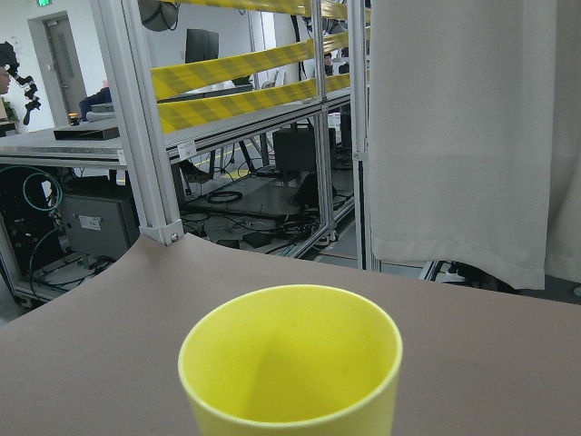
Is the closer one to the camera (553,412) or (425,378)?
(553,412)

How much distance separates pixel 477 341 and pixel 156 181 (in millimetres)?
365

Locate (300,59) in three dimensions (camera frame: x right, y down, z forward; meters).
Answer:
(0.049, -0.761, 2.001)

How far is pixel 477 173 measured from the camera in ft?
2.720

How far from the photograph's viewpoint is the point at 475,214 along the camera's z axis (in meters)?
0.860

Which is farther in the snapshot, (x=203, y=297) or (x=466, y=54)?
(x=466, y=54)

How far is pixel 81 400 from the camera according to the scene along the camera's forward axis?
0.905 ft

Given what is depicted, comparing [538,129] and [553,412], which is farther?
[538,129]

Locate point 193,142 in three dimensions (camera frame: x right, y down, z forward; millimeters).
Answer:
(-316, -253, 1377)

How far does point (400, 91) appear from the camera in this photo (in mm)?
836

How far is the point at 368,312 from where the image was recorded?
6.65 inches

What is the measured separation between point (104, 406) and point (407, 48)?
782mm

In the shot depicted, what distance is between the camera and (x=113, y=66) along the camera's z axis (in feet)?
1.522

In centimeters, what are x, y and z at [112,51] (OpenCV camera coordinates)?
(-19.8, -18.7, 46.7)

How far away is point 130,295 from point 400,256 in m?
0.670

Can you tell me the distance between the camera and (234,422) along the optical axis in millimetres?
120

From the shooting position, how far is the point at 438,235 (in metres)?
0.915

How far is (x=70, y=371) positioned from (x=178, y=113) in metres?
1.161

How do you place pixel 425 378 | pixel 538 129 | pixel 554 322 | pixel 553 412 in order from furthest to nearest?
pixel 538 129
pixel 554 322
pixel 425 378
pixel 553 412

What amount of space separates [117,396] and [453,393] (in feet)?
0.695

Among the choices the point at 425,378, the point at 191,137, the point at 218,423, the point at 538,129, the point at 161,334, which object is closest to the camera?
the point at 218,423

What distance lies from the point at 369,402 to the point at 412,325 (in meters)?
0.205

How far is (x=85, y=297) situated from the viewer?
41.4 cm
